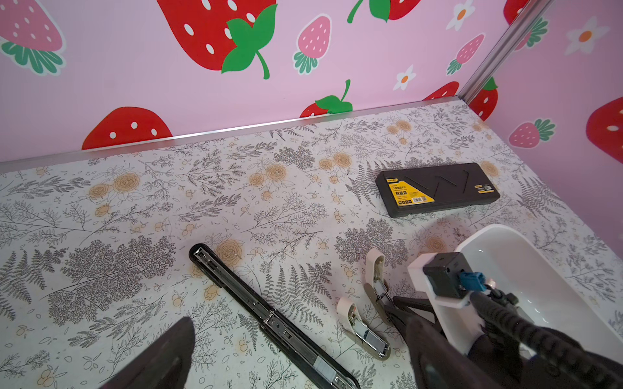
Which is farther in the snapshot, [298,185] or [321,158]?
[321,158]

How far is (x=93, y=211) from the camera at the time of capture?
0.349 meters

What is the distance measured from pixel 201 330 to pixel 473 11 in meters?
0.787

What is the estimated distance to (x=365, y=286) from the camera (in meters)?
0.338

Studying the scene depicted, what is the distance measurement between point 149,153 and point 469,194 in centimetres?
63.4

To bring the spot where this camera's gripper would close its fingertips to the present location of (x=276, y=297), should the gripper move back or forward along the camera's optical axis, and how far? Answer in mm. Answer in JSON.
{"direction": "forward", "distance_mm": 229}

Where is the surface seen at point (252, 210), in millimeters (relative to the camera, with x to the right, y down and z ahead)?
(-90, 11, 386)

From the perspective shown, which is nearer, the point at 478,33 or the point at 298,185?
the point at 298,185

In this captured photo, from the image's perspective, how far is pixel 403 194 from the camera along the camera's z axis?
41.5cm

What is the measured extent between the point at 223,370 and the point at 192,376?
36 millimetres

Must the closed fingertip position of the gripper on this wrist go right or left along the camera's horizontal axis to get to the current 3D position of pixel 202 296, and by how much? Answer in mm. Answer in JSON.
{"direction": "left", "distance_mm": 141}

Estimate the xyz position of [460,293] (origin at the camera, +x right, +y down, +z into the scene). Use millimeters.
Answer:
(143, 76, 196)

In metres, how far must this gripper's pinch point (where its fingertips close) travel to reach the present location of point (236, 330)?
0.247

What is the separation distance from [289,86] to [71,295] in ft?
1.588

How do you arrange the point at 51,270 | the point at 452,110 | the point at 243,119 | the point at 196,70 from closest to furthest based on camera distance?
the point at 51,270 → the point at 196,70 → the point at 243,119 → the point at 452,110

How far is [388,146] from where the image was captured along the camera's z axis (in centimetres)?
51.2

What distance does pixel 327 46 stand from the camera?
17.02 inches

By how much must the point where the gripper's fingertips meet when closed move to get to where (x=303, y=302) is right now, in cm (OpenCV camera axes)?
(0.2, 8.6, 23.0)

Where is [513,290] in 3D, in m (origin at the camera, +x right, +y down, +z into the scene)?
(0.364, 0.138, 0.373)

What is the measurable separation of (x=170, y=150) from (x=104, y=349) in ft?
1.018

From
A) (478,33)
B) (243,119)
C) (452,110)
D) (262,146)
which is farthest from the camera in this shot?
(452,110)

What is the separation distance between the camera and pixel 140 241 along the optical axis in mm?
337

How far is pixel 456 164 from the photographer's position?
47.7 cm

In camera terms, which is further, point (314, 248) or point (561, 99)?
point (561, 99)

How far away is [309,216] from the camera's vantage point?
15.57 inches

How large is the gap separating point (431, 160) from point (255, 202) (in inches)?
16.27

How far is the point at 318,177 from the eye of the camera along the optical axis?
441 millimetres
